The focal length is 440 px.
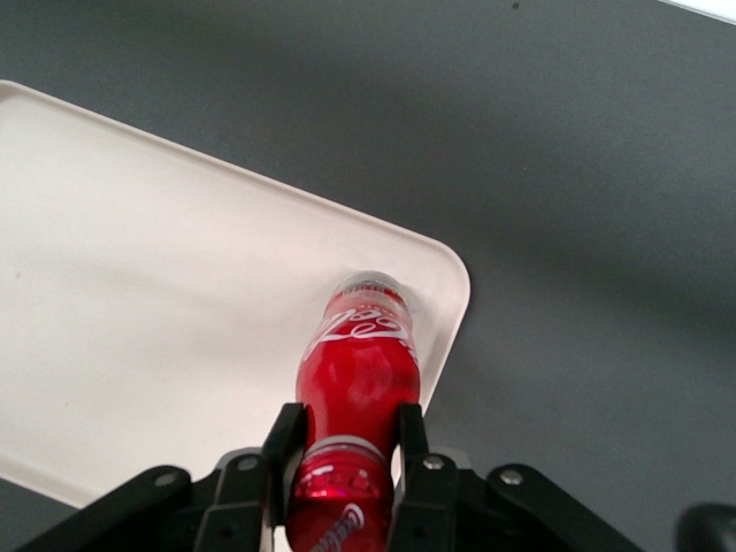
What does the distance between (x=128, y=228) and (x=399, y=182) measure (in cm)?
20.0

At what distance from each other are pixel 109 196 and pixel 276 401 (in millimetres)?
193

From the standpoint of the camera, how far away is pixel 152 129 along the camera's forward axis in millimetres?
320

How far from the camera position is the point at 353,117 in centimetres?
31.7

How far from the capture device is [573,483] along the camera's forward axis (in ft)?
1.039

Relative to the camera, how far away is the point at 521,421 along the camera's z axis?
0.317 metres

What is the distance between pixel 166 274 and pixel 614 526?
14.63 inches

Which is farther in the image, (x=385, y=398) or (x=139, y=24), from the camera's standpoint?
(x=139, y=24)

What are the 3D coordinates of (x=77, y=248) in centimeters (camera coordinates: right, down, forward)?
(-21.6, -2.0, 32.1)

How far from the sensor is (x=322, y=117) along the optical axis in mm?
317

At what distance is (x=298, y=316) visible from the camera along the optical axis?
318 mm

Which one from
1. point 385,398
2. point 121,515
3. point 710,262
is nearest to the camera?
point 121,515

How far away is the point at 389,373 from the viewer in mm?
149

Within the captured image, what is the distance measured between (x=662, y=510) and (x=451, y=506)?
324mm

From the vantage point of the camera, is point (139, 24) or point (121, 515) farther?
point (139, 24)

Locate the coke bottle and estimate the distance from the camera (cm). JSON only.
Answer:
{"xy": [355, 380], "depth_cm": 14.3}

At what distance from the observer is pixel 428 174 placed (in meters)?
0.316

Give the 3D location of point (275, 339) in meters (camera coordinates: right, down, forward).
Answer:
(-0.070, 0.045, 0.318)
